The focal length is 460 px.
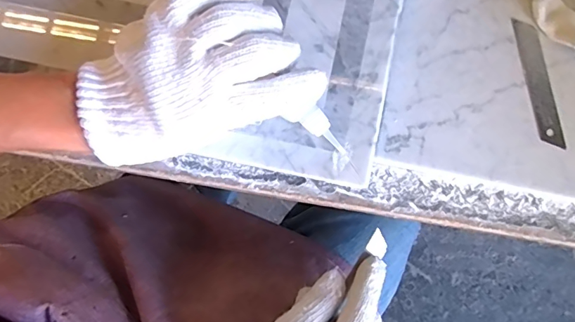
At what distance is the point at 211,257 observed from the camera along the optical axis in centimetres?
45.7

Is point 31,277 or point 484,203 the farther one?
point 31,277

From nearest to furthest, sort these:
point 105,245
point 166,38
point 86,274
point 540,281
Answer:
1. point 166,38
2. point 86,274
3. point 105,245
4. point 540,281

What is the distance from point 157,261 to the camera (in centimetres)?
43.5

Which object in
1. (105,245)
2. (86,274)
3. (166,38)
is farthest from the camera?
(105,245)

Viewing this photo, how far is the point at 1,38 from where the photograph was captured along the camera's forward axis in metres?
0.343

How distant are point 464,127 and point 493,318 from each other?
88.5cm

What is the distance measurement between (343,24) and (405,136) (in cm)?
9.4

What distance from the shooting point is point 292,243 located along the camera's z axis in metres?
0.457

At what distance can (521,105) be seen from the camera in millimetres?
333

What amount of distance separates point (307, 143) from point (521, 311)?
0.968 m

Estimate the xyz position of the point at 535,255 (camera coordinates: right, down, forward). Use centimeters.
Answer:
(59.4, 22.5, 106.3)

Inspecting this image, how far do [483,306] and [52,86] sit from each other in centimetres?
105.0

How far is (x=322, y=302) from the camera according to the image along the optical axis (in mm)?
344

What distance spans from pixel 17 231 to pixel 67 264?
2.56 inches

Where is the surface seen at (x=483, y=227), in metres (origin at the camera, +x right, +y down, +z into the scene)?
(0.147, 0.050, 0.334)

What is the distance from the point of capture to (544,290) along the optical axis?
41.39 inches

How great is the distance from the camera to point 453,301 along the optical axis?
1056mm

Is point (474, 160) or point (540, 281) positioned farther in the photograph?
point (540, 281)

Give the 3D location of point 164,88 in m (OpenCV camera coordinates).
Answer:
(-0.067, -0.040, 0.255)

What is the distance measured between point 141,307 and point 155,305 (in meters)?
0.011

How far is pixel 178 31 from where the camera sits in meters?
0.258

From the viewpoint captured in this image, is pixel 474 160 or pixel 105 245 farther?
pixel 105 245
